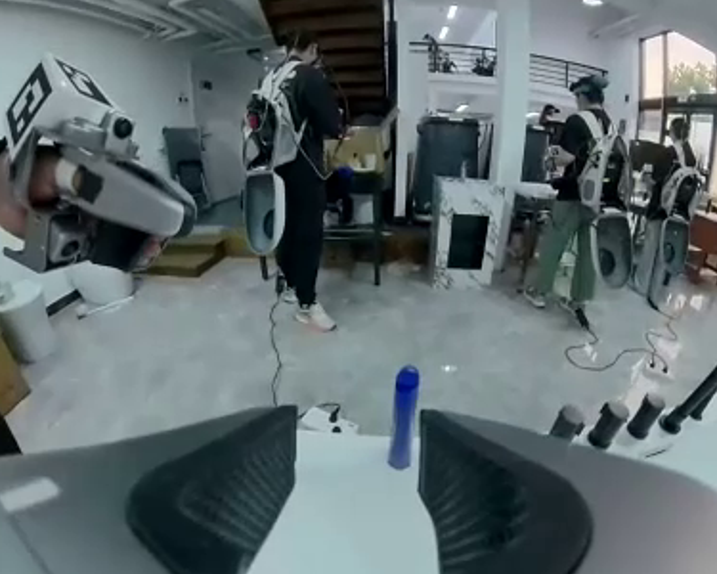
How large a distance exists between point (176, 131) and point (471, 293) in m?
3.583

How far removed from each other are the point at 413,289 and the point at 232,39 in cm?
420.0

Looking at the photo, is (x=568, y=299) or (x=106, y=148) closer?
(x=106, y=148)

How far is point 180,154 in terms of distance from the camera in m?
2.902

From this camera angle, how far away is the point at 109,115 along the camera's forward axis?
170 millimetres

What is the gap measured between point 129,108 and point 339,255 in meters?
2.745

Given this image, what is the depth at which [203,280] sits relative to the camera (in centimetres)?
236.5

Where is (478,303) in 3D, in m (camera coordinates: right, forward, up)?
(0.860, 1.977, -0.121)

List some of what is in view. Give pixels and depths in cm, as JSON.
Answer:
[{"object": "bottle", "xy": [404, 418], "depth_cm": 37.4}]

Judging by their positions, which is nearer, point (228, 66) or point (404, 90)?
point (404, 90)

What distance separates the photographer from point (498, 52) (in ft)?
5.936

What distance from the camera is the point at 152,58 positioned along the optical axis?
231.0 cm

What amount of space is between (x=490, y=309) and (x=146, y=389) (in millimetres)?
2130

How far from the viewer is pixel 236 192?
446.0 centimetres

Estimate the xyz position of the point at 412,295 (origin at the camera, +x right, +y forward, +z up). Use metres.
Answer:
(0.397, 2.119, -0.065)

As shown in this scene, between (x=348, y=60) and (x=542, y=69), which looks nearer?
(x=348, y=60)

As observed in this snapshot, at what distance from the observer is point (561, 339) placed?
1572mm

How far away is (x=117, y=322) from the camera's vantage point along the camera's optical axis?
1.753m
